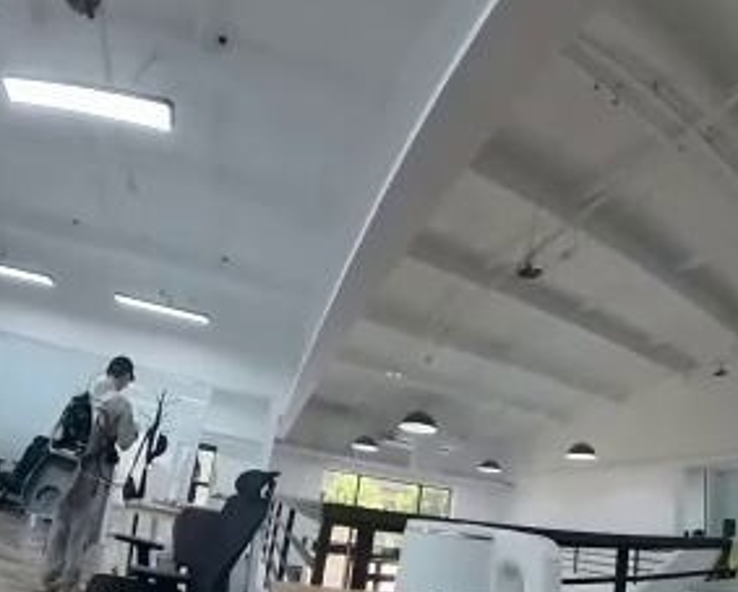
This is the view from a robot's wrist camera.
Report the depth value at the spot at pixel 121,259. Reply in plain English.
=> Depth: 524 cm.
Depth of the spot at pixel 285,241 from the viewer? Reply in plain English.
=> 460 cm from the camera.
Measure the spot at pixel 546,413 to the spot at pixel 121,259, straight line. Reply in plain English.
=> Around 706 cm, point to point.
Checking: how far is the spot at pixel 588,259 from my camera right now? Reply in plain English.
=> The spot at pixel 588,259 sits about 385 cm away.
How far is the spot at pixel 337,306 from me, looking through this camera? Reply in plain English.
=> Approximately 236 cm.
